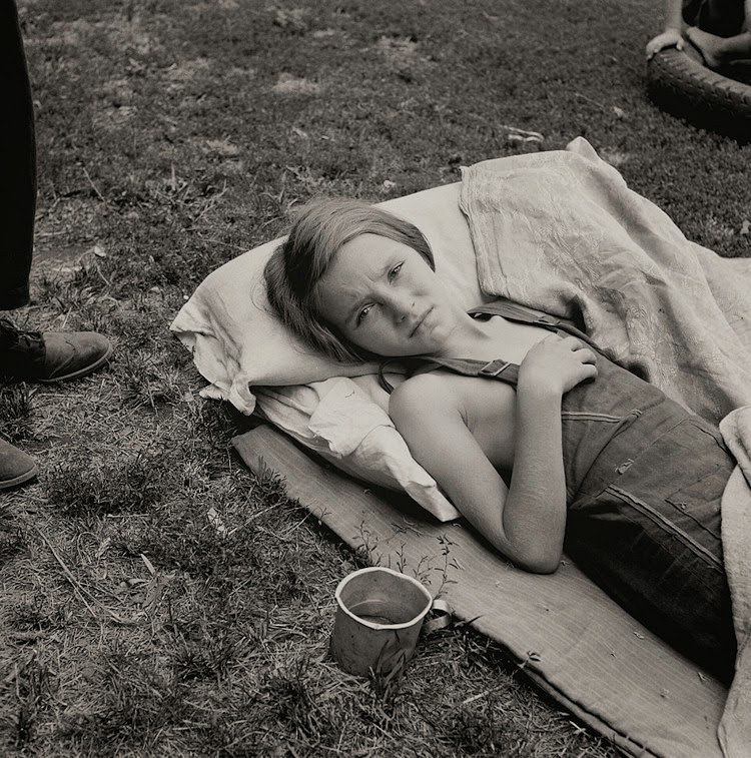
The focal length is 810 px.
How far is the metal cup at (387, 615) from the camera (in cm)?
214.6
